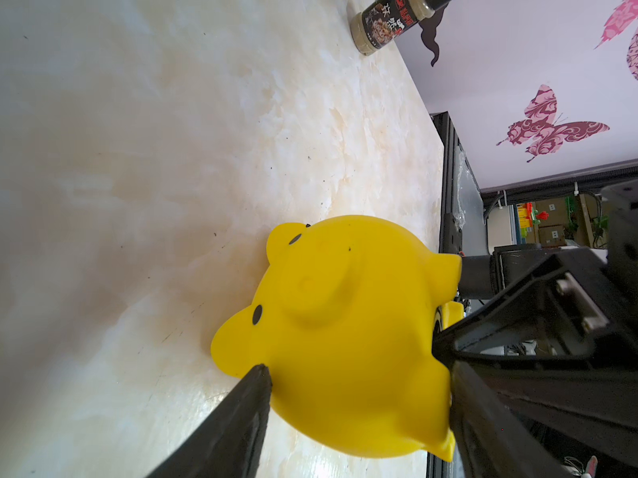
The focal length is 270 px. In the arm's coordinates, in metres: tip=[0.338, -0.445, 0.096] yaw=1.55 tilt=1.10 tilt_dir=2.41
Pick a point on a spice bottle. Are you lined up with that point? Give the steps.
Spice bottle: pixel (382, 22)
Where the gripper would land, going straight down: (356, 380)
Error right in the picture ≈ 0.098 m
Error up in the picture ≈ 0.285 m
Picture right, in the arm's axes = (cos(yaw), sin(yaw)) = (cos(1.55), sin(1.55)) = (0.021, 1.000)
Picture up, in the arm's axes = (-sin(yaw), cos(yaw)) = (-1.000, 0.021)
Move = error right × picture right + error up × picture up = 0.098 × (0.021, 1.000) + 0.285 × (-1.000, 0.021) = (-0.283, 0.104) m
New position = tip + move = (0.338, -0.445) + (-0.283, 0.104) = (0.055, -0.341) m
Length of the move = √((-0.283)² + 0.104²) = 0.302 m
Lined up (within 0.02 m)? 0.302 ≥ 0.02, so no
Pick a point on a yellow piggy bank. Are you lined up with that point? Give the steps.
Yellow piggy bank: pixel (336, 322)
Where the gripper would land, going straight down: (356, 380)
Error right in the picture ≈ -0.006 m
Error up in the picture ≈ 0.019 m
Picture right, in the arm's axes = (cos(yaw), sin(yaw)) = (cos(1.55), sin(1.55)) = (0.021, 1.000)
Picture up, in the arm's axes = (-sin(yaw), cos(yaw)) = (-1.000, 0.021)
Move = error right × picture right + error up × picture up = -0.006 × (0.021, 1.000) + 0.019 × (-1.000, 0.021) = (-0.019, -0.006) m
New position = tip + move = (0.338, -0.445) + (-0.019, -0.006) = (0.319, -0.451) m
Length of the move = √((-0.019)² + (-0.006)²) = 0.01992 m
Lined up (within 0.02 m)? 0.01992 < 0.02, so yes
